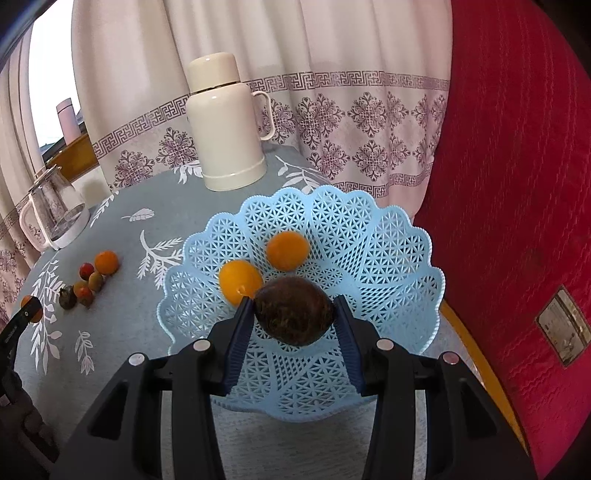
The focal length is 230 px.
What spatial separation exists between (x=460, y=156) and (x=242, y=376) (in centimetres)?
100.2

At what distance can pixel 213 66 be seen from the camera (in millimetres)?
261

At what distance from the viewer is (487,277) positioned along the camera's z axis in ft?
2.107

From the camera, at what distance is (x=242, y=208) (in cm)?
23.6

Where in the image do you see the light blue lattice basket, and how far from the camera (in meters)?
[388,251], 0.192 meters

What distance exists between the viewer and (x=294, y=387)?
12.4 cm

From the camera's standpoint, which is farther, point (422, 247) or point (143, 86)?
point (143, 86)

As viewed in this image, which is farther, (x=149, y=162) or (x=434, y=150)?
(x=434, y=150)

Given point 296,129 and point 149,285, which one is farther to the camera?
point 296,129

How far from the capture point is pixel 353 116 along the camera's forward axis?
0.623 meters

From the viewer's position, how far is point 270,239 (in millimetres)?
220

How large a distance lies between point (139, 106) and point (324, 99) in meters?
0.543

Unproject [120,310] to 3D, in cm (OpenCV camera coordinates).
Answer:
(-20.8, 8.1, 20.6)

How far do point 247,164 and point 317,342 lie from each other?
1.031 ft

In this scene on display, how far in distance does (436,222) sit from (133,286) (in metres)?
1.079

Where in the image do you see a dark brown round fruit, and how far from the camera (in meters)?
(294, 316), 0.102 meters

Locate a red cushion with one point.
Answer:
(517, 185)

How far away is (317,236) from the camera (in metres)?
0.239

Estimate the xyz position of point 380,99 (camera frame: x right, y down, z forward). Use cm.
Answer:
(26.4, -43.6, 55.5)

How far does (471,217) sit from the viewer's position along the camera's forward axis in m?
0.695
